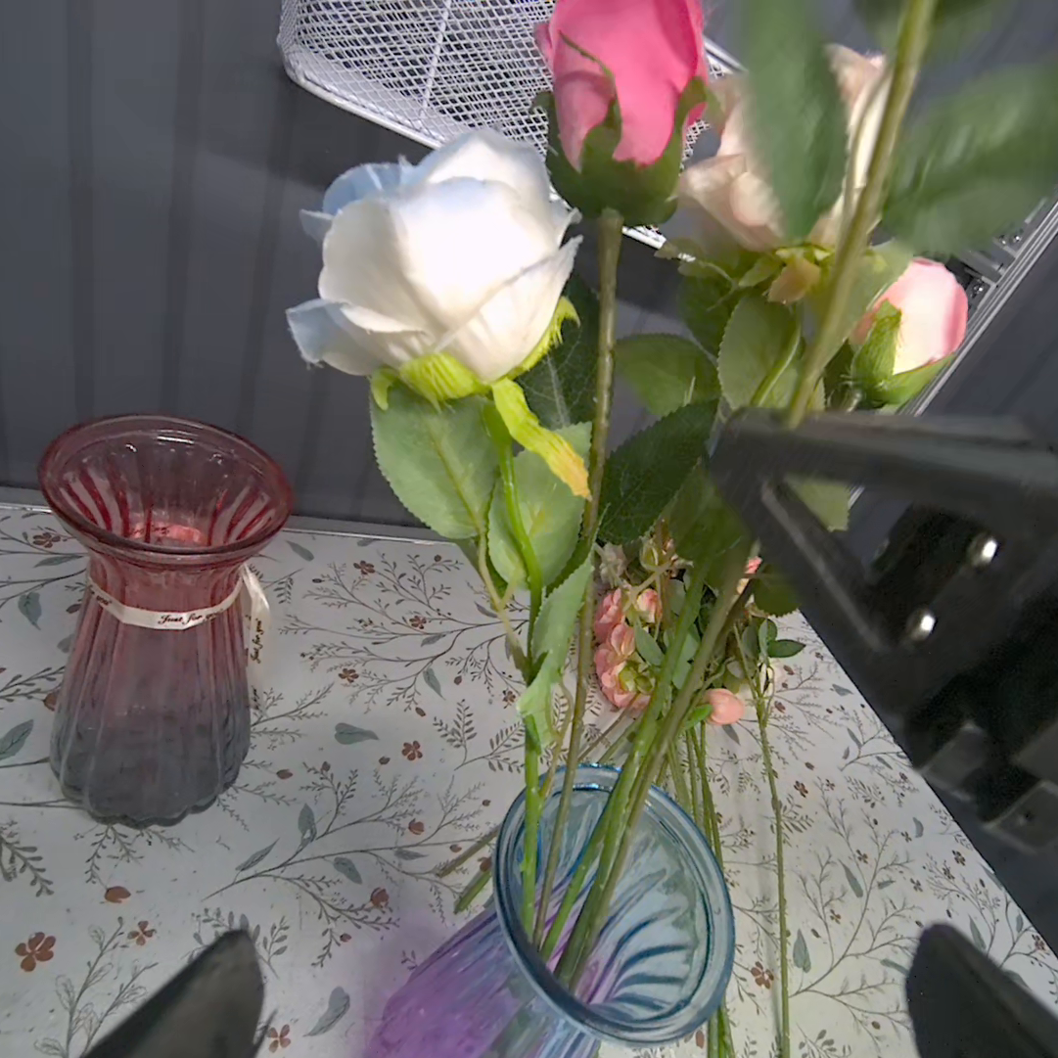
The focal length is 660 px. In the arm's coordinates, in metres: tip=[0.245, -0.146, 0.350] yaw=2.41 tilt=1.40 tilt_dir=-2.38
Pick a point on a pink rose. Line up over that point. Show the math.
Pink rose: at (672, 63)
Spot straight below the gripper: below the picture
Gap right in the picture ≈ -0.012 m
Gap up in the picture ≈ 0.180 m
Picture right, in the arm's axes = (cos(yaw), sin(yaw)) = (cos(2.41), sin(2.41)) = (-0.744, 0.668)
Picture up, in the arm's axes = (-sin(yaw), cos(yaw)) = (-0.668, -0.744)
Move = gap right · picture right + gap up · picture up = -0.012 · (-0.744, 0.668) + 0.180 · (-0.668, -0.744) = (-0.111, -0.142) m
Target = tip + move = (0.245, -0.146) + (-0.111, -0.142) = (0.134, -0.288) m
Length of the move = √((-0.111)² + (-0.142)²) = 0.180 m
Lined up to begin with (within 0.02 m)? 0.180 ≥ 0.02, so no
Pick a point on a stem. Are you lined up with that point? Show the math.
Stem: at (607, 217)
Spot straight below the gripper: below the picture
Gap right in the picture ≈ -0.015 m
Gap up in the picture ≈ 0.171 m
Picture right, in the arm's axes = (cos(yaw), sin(yaw)) = (cos(2.41), sin(2.41)) = (-0.744, 0.668)
Picture up, in the arm's axes = (-sin(yaw), cos(yaw)) = (-0.668, -0.744)
Move = gap right · picture right + gap up · picture up = -0.015 · (-0.744, 0.668) + 0.171 · (-0.668, -0.744) = (-0.103, -0.137) m
Target = tip + move = (0.245, -0.146) + (-0.103, -0.137) = (0.142, -0.283) m
Length of the move = √((-0.103)² + (-0.137)²) = 0.171 m
Lined up (within 0.02 m)? 0.171 ≥ 0.02, so no
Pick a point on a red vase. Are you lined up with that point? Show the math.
Red vase: at (169, 495)
Spot straight below the gripper: below the picture
Gap right in the picture ≈ -0.164 m
Gap up in the picture ≈ 0.256 m
Picture right, in the arm's axes = (cos(yaw), sin(yaw)) = (cos(2.41), sin(2.41)) = (-0.744, 0.668)
Picture up, in the arm's axes = (-sin(yaw), cos(yaw)) = (-0.668, -0.744)
Move = gap right · picture right + gap up · picture up = -0.164 · (-0.744, 0.668) + 0.256 · (-0.668, -0.744) = (-0.049, -0.300) m
Target = tip + move = (0.245, -0.146) + (-0.049, -0.300) = (0.196, -0.446) m
Length of the move = √((-0.049)² + (-0.300)²) = 0.304 m
Lined up (within 0.02 m)? 0.304 ≥ 0.02, so no
